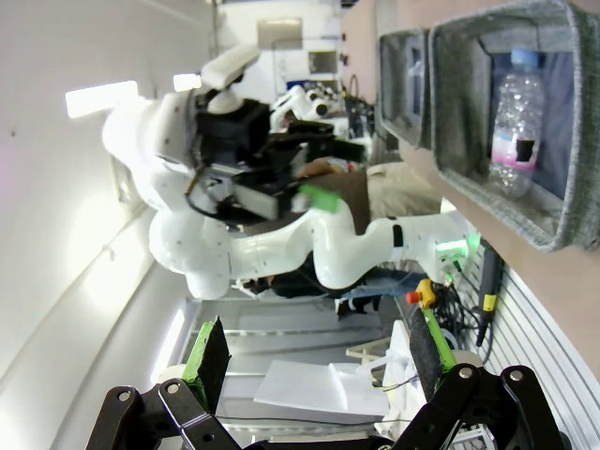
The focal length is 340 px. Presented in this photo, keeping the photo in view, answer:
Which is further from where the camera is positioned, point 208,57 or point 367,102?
point 208,57

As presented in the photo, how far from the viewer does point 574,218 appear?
0.219m

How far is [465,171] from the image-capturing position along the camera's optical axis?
45.7 cm

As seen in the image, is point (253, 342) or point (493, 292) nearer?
point (493, 292)

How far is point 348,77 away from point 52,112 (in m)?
1.983

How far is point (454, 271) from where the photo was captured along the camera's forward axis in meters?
0.807

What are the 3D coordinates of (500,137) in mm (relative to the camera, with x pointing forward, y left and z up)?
(330, -228, 109)

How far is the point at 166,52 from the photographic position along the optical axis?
3366 mm

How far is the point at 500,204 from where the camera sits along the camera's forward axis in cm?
32.9

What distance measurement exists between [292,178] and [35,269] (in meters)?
1.855

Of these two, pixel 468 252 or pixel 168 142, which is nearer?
pixel 168 142

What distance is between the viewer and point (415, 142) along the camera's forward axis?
586 millimetres

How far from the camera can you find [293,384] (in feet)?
3.425

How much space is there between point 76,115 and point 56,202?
0.633 m

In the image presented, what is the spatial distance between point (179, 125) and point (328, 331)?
376.7 centimetres

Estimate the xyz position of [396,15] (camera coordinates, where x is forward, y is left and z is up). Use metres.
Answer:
(1.265, -0.436, 0.972)

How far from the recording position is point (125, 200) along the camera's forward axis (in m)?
2.560
